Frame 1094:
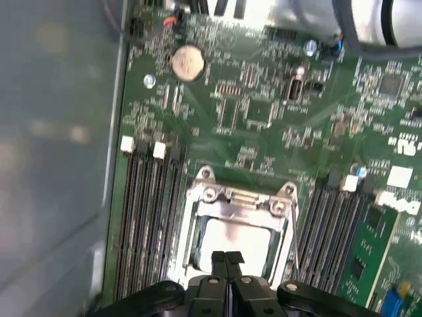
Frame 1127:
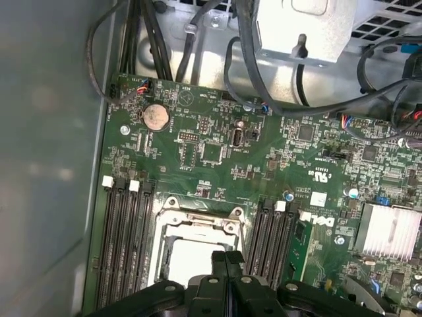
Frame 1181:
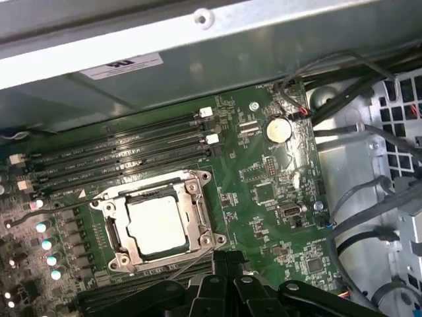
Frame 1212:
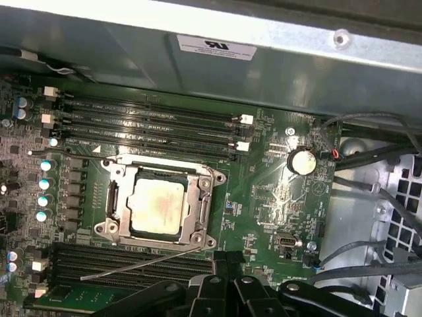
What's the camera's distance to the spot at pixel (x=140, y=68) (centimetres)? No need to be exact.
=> 15 cm
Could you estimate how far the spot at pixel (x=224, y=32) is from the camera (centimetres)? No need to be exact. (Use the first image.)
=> 16 cm
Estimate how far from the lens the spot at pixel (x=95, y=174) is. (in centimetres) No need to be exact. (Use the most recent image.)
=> 22 cm
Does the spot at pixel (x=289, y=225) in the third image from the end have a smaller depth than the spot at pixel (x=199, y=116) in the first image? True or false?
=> false
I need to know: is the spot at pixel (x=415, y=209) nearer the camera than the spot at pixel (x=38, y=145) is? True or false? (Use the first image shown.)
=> false
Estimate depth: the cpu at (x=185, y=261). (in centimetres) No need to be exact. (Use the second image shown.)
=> 22 cm
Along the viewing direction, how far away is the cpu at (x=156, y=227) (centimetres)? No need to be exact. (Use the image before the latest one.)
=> 21 cm
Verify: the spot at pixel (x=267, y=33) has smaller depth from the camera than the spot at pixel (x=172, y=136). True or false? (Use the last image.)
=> true
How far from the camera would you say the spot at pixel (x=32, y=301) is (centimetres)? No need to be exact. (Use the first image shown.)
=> 12 cm
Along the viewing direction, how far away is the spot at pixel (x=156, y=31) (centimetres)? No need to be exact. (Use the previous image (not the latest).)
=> 6 cm
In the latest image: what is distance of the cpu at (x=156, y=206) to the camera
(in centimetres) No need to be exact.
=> 21 cm
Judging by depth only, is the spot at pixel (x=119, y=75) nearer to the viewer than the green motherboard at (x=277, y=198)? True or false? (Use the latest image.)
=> true
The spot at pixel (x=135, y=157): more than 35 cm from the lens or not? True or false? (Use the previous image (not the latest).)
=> false
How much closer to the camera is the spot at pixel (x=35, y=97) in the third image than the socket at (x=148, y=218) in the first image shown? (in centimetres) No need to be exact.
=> 6 cm
